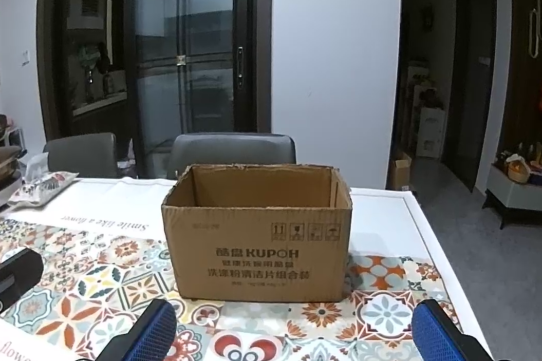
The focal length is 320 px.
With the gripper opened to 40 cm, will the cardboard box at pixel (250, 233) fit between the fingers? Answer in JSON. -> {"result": true}
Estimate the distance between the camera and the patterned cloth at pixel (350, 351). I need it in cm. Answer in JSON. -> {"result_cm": 35.9}
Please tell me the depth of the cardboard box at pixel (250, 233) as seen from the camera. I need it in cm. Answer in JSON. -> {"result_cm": 37.6}
